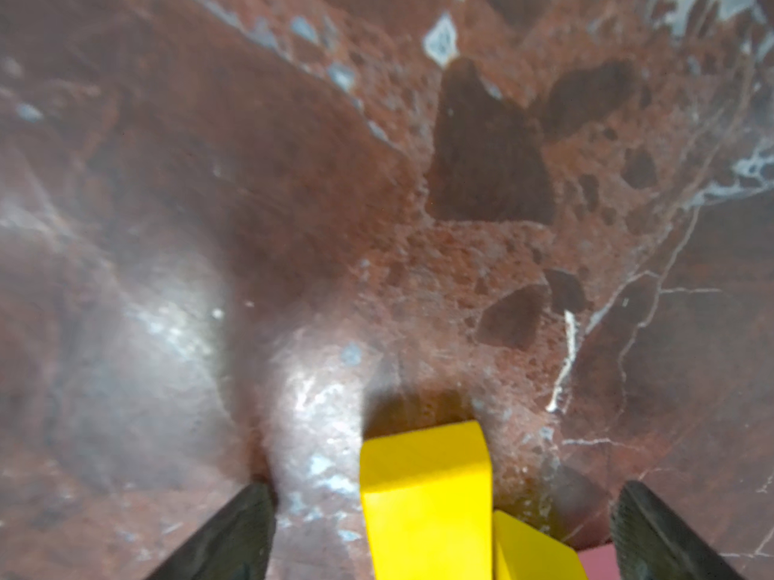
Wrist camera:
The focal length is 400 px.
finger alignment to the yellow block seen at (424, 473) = Left: 0.4 centimeters / up: 1.4 centimeters
